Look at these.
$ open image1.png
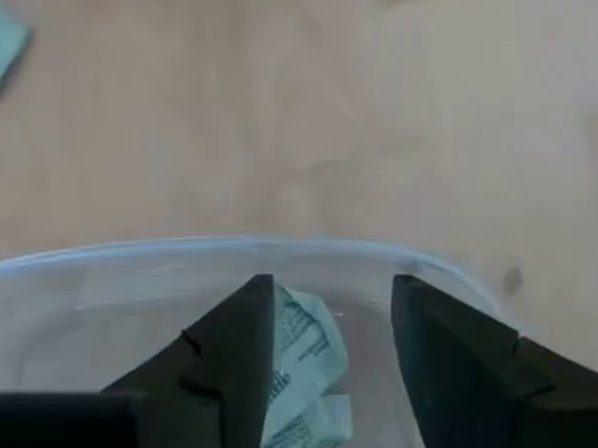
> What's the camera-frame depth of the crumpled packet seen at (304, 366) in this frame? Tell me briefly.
0.121 m from the camera.
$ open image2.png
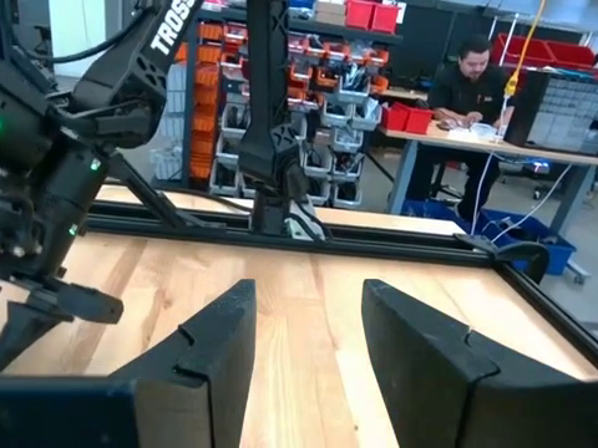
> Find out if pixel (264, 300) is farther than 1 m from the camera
No
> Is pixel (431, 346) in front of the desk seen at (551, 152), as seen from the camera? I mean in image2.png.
Yes
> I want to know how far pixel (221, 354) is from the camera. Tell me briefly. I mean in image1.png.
Roughly 0.068 m from the viewpoint.
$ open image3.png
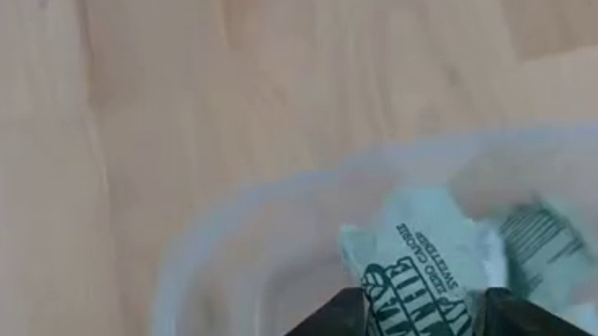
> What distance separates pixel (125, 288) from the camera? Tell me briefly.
0.167 m or so.
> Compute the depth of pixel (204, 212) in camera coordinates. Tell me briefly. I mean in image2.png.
About 0.627 m from the camera.
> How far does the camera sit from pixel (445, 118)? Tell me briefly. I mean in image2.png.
2.459 m from the camera.
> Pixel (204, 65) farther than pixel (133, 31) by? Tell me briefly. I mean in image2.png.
Close to 1.926 m.
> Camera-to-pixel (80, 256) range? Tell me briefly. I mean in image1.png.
About 0.143 m from the camera.
